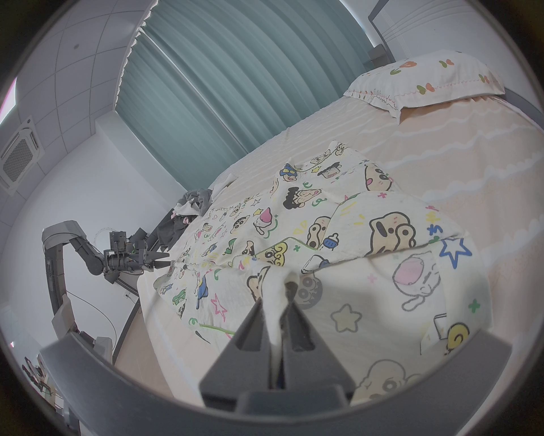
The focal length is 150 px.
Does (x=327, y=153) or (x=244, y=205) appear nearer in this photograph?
(x=327, y=153)

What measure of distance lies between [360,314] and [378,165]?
19.2 cm

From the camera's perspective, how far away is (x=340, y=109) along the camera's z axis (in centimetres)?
52.4

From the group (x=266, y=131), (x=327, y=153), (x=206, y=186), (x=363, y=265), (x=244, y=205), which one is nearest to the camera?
(x=363, y=265)

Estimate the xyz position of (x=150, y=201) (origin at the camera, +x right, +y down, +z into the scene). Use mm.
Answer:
(-2118, -303, 2086)

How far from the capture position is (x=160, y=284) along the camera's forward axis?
32.8cm

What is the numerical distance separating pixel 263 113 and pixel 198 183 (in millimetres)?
1580

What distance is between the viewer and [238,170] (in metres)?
0.966

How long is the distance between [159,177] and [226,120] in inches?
67.82

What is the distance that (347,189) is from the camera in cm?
16.2

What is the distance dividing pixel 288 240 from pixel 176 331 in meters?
0.258

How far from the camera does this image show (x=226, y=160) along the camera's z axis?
5.850ft

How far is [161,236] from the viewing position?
708 millimetres

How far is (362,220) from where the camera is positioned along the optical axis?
0.120m

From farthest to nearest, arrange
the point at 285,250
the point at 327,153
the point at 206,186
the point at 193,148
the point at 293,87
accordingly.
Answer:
the point at 206,186 > the point at 193,148 > the point at 293,87 > the point at 327,153 > the point at 285,250

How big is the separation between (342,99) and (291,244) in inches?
39.95

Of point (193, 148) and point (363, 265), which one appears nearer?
point (363, 265)

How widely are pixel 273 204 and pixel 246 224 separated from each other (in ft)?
0.234

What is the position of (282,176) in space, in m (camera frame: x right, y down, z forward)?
(0.021, -0.080, 0.273)

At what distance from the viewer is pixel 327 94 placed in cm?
102.2

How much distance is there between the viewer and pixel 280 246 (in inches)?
7.13

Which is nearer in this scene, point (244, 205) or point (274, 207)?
point (274, 207)

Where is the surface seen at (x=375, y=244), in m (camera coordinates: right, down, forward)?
(0.083, 0.021, 0.101)
